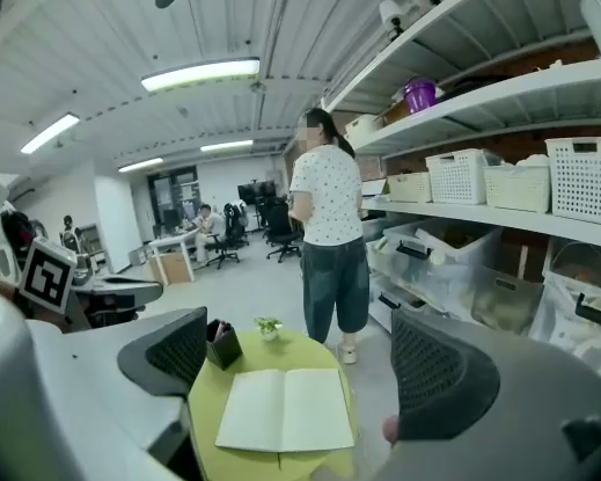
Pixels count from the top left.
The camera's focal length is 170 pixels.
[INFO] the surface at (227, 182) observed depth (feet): 16.7
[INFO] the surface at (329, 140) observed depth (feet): 2.8
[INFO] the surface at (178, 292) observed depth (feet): 7.6
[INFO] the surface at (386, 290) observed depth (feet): 3.5
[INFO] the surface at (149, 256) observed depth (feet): 8.2
